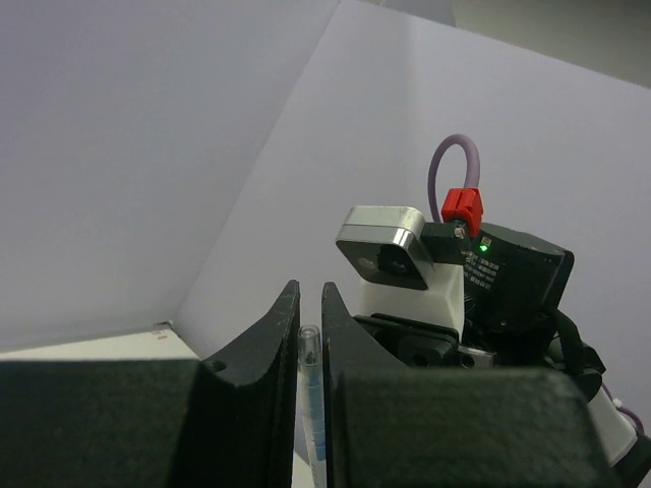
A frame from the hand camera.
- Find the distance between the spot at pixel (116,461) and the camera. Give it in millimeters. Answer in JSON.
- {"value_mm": 35}
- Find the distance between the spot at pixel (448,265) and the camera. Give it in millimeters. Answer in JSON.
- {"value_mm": 190}
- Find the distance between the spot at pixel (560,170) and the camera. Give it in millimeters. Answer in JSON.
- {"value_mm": 711}
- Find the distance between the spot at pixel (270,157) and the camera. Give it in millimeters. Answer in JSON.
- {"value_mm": 981}
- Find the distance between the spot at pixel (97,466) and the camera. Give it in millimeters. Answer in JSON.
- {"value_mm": 34}
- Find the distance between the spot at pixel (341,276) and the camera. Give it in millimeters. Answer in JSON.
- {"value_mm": 873}
